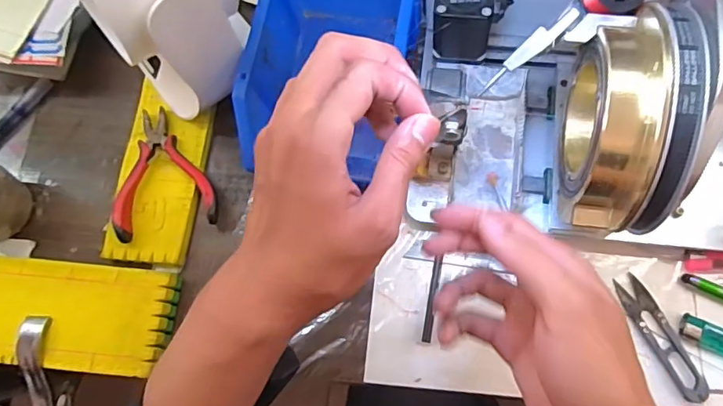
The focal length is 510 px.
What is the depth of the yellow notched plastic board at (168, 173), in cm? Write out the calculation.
Edges: (150, 84), (106, 261)
Real size parallel to the image plane ≈ 15.9 cm
Apparent size = √((150 − 106)² + (261 − 84)²) = 182 px
Depth = focal length × real size / apparent size = 510 × 15.9 / 182 = 44.6 cm
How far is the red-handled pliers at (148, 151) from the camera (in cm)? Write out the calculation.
Edges: (160, 107), (121, 244)
Real size parallel to the image plane ≈ 12.0 cm
Apparent size = √((160 − 121)² + (244 − 107)²) = 142 px
Depth = focal length × real size / apparent size = 510 × 12.0 / 142 = 43.1 cm
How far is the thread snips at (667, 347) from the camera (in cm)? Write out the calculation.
Edges: (619, 279), (705, 402)
Real size parallel to the image plane ≈ 11.6 cm
Apparent size = √((705 − 619)² + (402 − 279)²) = 150 px
Depth = focal length × real size / apparent size = 510 × 11.6 / 150 = 39.4 cm
